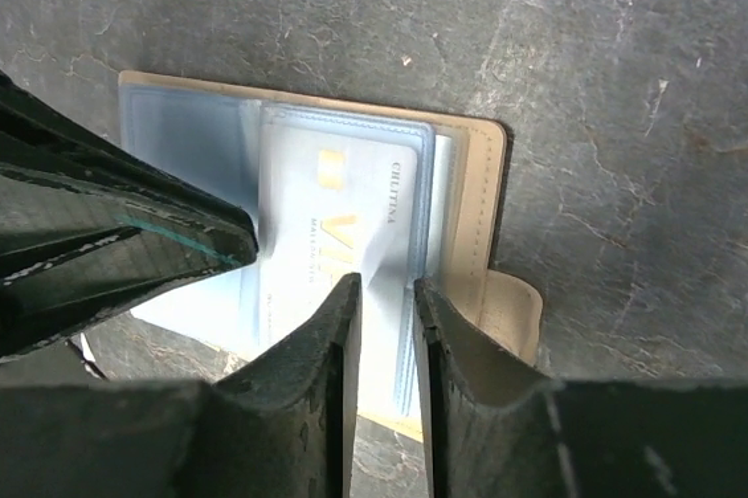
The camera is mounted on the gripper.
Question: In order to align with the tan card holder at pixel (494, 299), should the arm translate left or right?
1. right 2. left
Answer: 1.

